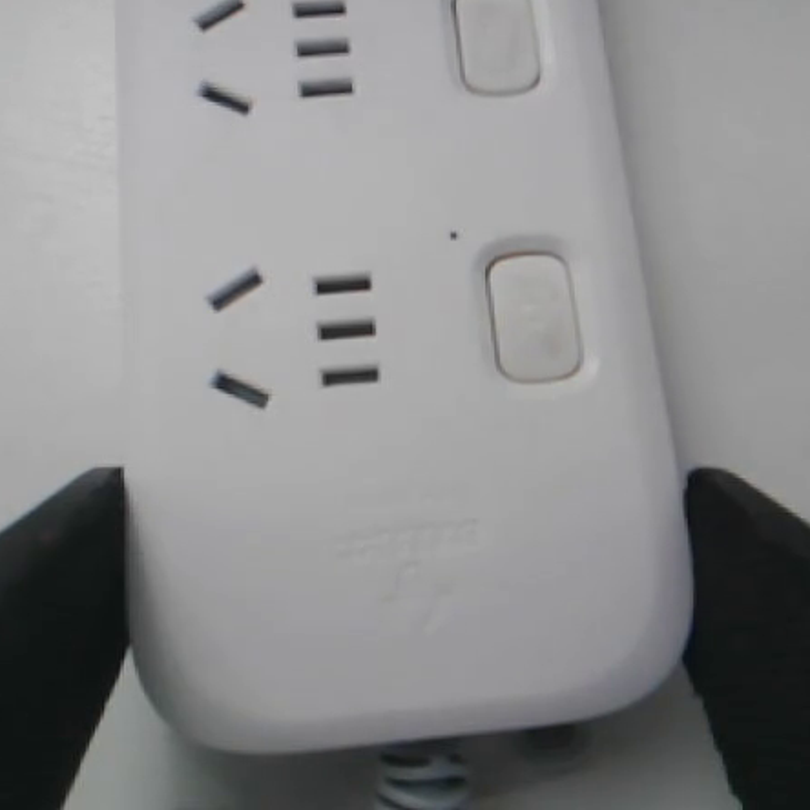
| the power strip located at (398, 393) distance (gripper tips) | 1.0 inches |
